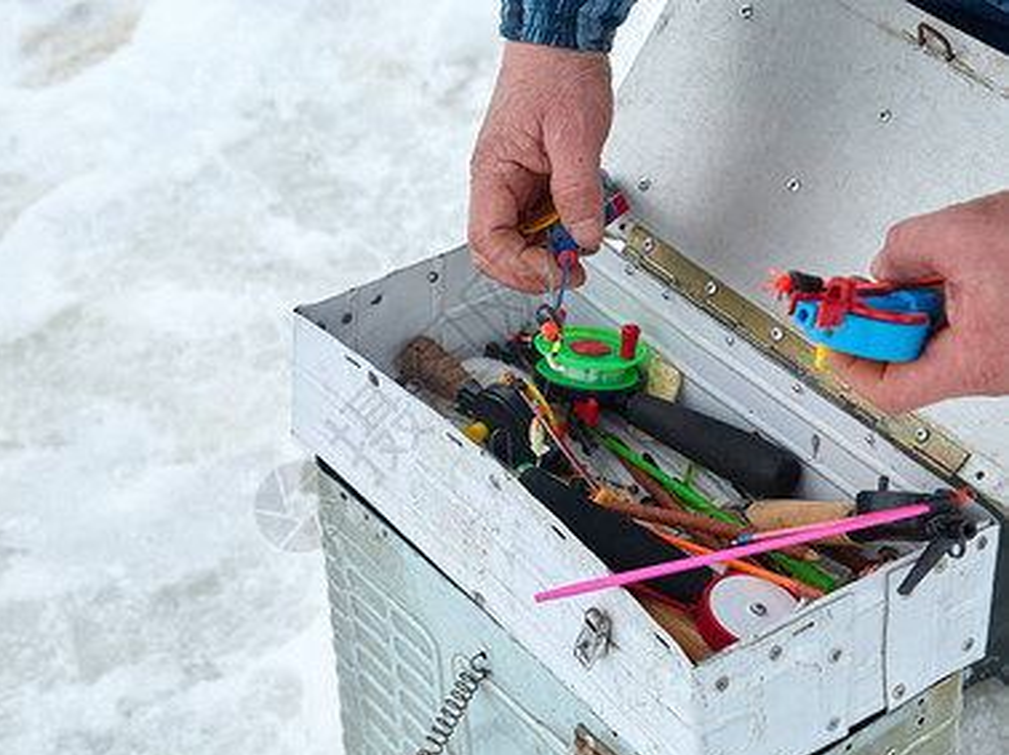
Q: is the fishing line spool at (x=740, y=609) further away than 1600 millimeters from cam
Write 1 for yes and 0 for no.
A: 0
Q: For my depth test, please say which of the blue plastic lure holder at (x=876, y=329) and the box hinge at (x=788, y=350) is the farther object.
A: the box hinge
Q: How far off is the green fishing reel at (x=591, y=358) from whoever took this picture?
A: 1231 millimeters
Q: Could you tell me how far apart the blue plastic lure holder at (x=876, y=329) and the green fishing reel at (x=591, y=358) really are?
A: 289 millimeters
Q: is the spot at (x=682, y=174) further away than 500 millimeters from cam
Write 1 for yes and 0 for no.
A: 1
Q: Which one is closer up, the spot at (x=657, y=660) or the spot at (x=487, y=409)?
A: the spot at (x=657, y=660)
